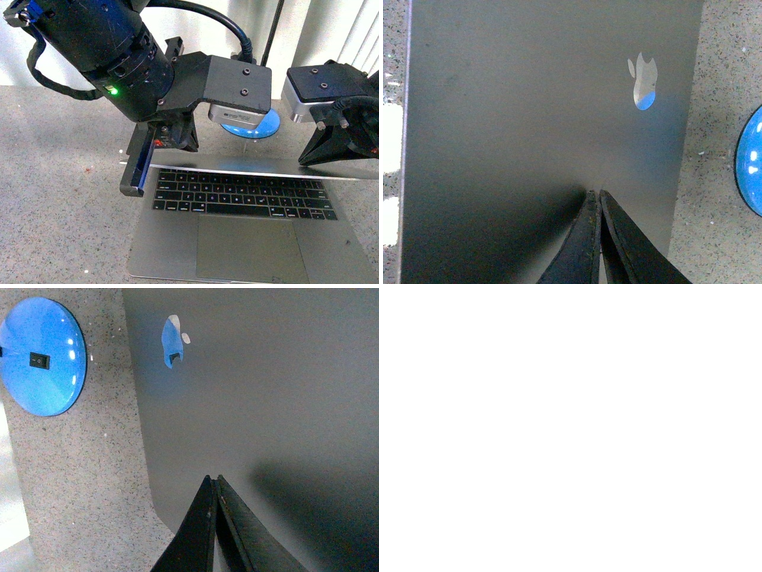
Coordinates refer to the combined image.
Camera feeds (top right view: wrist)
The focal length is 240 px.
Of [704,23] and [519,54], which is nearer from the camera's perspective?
[519,54]

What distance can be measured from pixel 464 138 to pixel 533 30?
0.135 feet

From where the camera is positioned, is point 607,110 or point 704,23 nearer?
point 607,110

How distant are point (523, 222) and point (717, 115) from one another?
0.751ft

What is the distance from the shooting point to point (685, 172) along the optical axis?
9.17 inches

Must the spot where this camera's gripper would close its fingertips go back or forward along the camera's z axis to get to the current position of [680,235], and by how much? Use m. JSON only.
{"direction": "forward", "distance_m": 0.138}

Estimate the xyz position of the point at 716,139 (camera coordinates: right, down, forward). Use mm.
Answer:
(144, -5, 236)

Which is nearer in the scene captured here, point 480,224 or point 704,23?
point 480,224

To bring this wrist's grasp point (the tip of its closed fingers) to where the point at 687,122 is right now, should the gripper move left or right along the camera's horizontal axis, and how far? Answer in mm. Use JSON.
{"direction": "right", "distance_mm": 104}

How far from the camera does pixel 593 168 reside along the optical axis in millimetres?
105

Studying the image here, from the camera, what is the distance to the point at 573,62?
0.089m

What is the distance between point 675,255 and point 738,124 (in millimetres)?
150

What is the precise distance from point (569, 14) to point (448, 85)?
0.164 feet

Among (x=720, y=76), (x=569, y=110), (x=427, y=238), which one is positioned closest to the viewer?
(x=427, y=238)

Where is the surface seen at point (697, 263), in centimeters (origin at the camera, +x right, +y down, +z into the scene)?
(13.0, 12.5, 24.5)

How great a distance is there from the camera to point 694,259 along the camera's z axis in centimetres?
24.4

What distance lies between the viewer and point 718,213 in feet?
0.800

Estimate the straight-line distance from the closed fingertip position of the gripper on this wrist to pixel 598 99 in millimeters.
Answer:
42

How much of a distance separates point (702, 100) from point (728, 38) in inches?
2.61

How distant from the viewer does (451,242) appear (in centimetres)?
6.5

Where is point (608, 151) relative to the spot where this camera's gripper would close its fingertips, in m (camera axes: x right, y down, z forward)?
(0.009, -0.019, 0.011)

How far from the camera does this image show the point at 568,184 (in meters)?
0.095

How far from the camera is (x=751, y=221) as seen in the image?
252mm

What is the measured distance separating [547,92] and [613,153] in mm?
48

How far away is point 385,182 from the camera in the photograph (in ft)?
0.600

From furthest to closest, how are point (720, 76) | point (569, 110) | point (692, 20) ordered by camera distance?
point (720, 76), point (692, 20), point (569, 110)

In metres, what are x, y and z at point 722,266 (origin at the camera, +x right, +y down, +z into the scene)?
(0.161, 0.130, 0.251)
